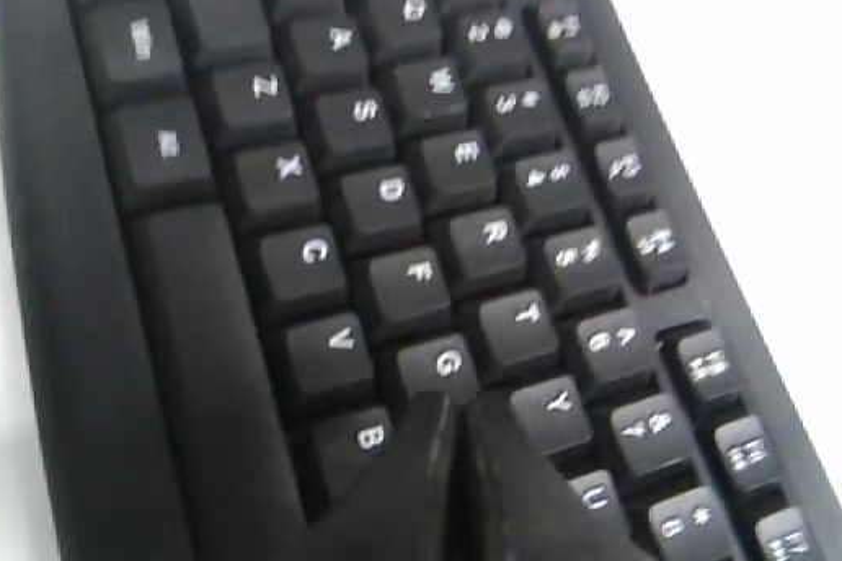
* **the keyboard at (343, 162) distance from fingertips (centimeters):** 8
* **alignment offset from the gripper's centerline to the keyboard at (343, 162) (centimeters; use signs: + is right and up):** -2, 4
